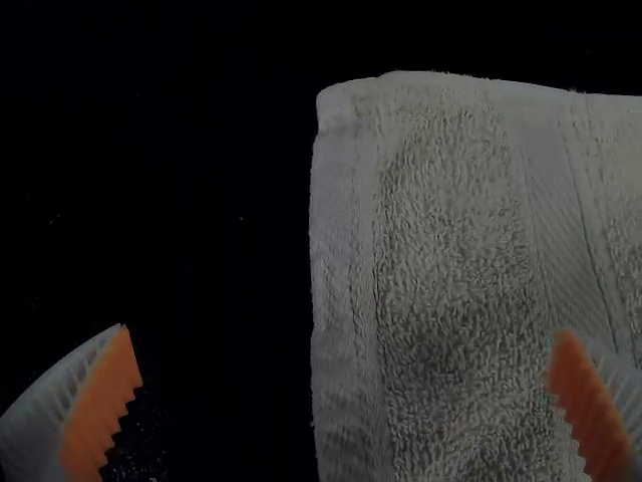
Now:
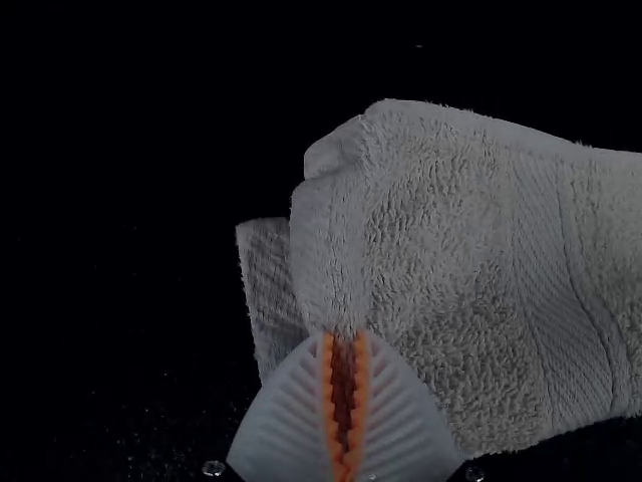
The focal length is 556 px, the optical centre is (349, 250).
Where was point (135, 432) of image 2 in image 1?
out of view
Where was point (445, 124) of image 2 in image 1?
moved
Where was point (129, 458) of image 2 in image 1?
out of view
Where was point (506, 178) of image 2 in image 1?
moved
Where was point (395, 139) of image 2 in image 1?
moved
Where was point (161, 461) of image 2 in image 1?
out of view
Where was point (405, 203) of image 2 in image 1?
moved
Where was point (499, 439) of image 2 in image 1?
out of view
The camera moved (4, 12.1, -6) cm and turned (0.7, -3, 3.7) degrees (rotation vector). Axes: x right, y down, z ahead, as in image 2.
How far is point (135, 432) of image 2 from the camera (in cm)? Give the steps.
In image 1: out of view, so can't triangulate
Depth ≈ 16.0 cm
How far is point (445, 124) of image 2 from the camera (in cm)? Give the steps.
In image 1: it moved, so can't triangulate
Depth ≈ 15.7 cm
